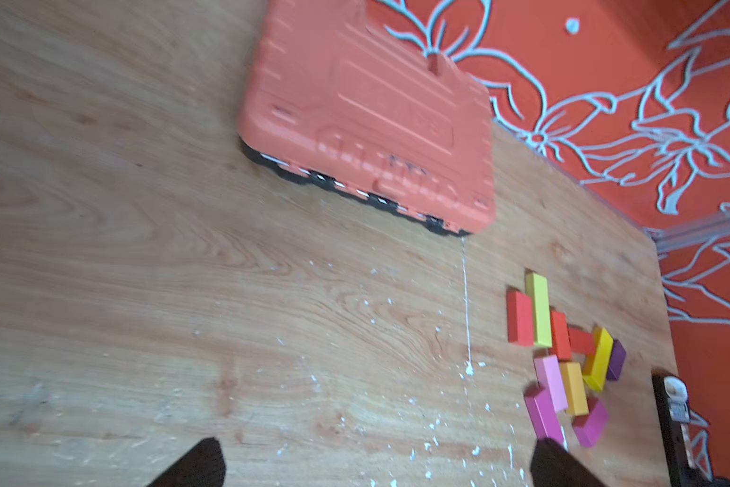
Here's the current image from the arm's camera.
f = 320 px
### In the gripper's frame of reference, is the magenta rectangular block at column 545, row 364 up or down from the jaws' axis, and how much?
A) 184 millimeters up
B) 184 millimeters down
B) 184 millimeters down

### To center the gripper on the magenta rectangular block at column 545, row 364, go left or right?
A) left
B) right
B) right

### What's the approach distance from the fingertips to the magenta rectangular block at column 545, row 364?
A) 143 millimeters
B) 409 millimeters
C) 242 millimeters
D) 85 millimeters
C) 242 millimeters

